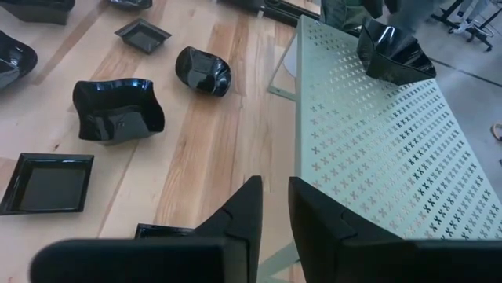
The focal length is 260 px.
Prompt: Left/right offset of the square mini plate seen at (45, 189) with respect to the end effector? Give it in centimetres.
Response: left: 20.6

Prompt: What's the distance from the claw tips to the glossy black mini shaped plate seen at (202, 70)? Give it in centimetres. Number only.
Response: 32.0

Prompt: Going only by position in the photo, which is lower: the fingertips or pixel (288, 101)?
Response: the fingertips

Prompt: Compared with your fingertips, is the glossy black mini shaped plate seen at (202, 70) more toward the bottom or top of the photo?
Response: top

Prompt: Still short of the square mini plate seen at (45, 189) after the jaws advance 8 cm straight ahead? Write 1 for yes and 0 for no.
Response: 1

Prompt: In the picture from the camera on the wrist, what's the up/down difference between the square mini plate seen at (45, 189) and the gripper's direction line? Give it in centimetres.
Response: down: 7.0

